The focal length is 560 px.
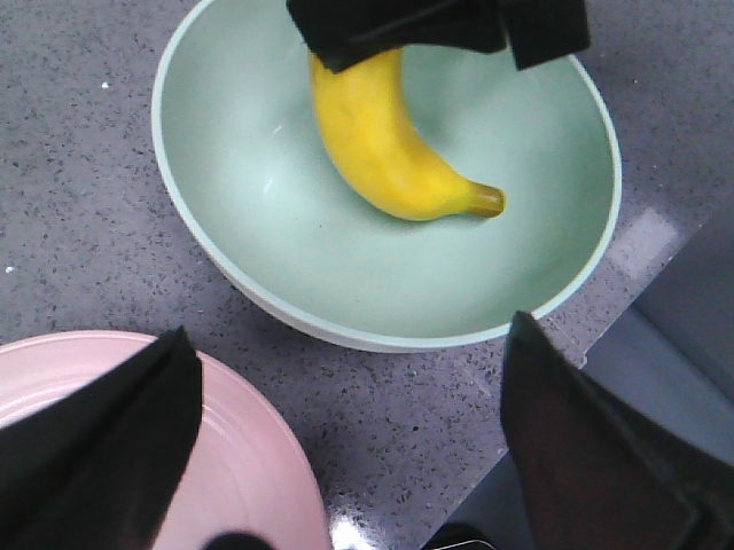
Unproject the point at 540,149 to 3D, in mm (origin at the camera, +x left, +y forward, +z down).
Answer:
(-87, 284, -50)

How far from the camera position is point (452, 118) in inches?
12.60

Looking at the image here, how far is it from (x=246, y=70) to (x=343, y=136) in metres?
0.071

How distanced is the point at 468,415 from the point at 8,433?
0.239 m

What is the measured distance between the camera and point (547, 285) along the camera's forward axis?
22.8cm

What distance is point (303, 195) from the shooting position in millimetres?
302

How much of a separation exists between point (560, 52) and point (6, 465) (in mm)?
175

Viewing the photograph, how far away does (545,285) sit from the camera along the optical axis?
0.230 m

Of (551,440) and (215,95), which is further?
(215,95)

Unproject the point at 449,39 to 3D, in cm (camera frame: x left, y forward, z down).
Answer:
(-2.9, 20.0, -7.5)

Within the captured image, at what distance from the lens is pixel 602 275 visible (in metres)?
0.335

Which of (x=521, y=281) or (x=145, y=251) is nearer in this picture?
(x=521, y=281)

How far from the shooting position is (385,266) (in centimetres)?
28.9

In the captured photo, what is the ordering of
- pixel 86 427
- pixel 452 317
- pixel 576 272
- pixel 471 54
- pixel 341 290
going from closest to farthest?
pixel 86 427 → pixel 576 272 → pixel 452 317 → pixel 341 290 → pixel 471 54

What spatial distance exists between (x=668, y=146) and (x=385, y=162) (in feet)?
0.806

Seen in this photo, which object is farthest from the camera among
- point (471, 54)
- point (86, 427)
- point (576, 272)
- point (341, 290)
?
point (471, 54)

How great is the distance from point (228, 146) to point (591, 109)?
17.2cm

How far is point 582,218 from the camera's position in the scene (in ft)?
0.810

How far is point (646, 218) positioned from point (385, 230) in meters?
0.176

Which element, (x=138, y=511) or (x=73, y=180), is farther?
(x=73, y=180)

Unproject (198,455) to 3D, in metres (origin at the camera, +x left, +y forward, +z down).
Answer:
(0.074, 0.247, 0.090)

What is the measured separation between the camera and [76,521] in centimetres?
7.2

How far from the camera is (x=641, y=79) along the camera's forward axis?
0.414m
